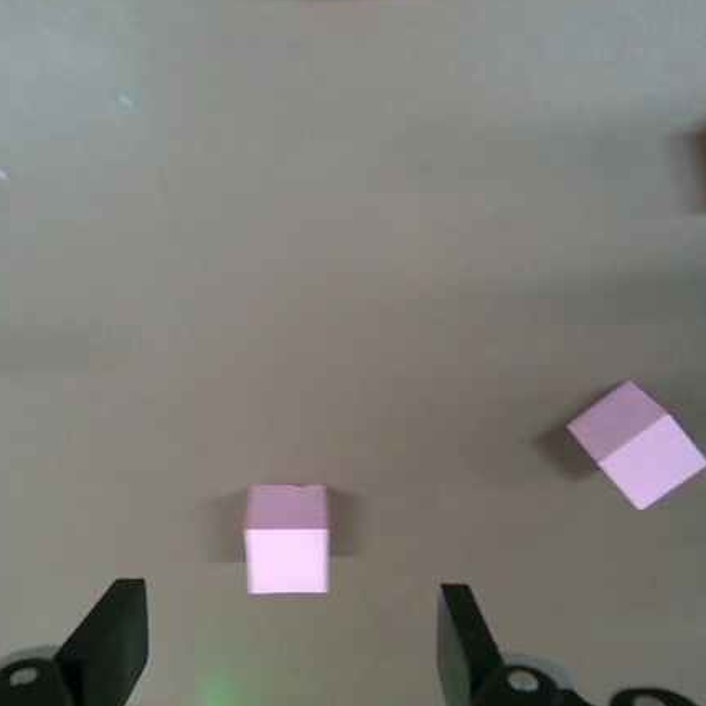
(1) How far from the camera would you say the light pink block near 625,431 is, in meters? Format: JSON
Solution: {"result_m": 0.467}
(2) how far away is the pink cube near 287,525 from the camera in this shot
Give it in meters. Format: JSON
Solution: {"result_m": 0.483}
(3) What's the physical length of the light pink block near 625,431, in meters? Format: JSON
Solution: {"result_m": 0.083}
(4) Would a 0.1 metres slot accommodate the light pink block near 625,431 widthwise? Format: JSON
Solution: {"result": true}
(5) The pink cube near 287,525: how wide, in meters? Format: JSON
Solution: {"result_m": 0.061}
